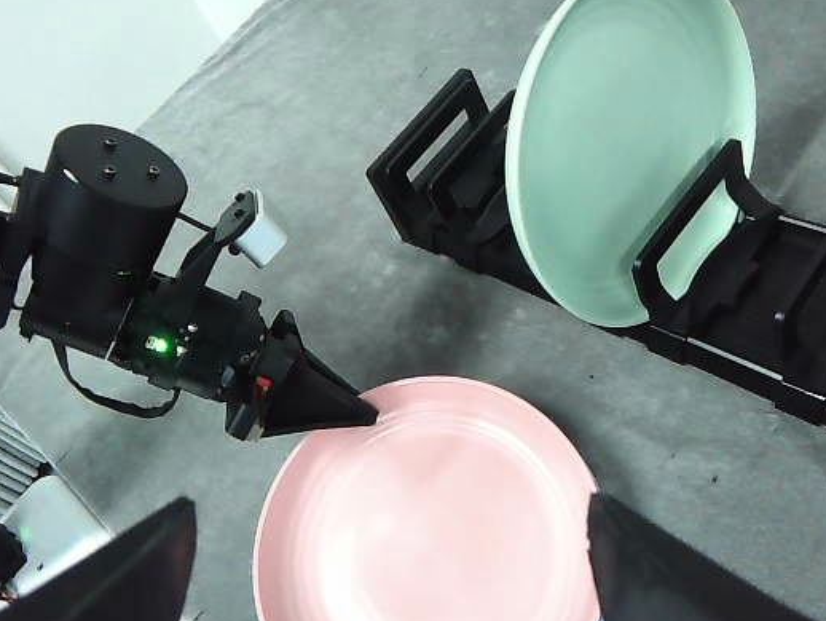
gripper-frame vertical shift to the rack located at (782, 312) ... 4 centimetres down
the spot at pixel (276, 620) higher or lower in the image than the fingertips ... Lower
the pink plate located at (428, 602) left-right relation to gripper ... Right
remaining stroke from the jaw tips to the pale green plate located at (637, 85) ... 33 centimetres
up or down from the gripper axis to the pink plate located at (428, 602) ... Down
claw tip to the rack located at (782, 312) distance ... 30 centimetres
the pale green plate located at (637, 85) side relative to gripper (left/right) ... Right
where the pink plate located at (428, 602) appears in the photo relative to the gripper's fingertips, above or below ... Below
